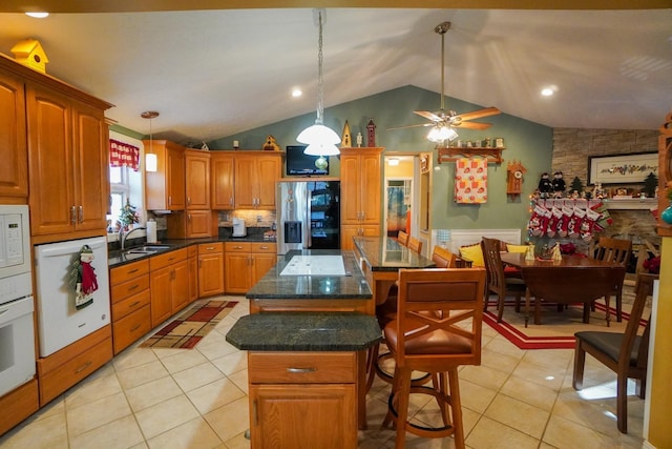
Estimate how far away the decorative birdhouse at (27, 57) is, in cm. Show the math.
Edges: (13, 46), (48, 62)
Physical span ≈ 24.4 cm
Span in pixels = √((48 − 13)² + (62 − 46)²) = 38 px
Focal length ≈ 300 px
Distance from the camera = focal length × physical span ÷ span in pixels = 300 × 24.4 ÷ 38 = 192.6 cm
